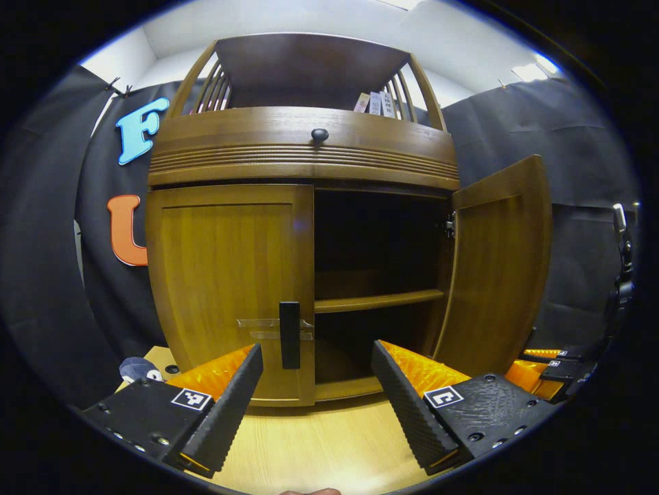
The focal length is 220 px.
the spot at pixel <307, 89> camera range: 0.581 m
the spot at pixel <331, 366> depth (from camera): 0.495 m
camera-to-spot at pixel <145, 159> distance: 0.542 m
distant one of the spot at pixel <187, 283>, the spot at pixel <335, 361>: the spot at pixel <335, 361>
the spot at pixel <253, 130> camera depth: 0.275 m
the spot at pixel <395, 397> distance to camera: 0.088 m
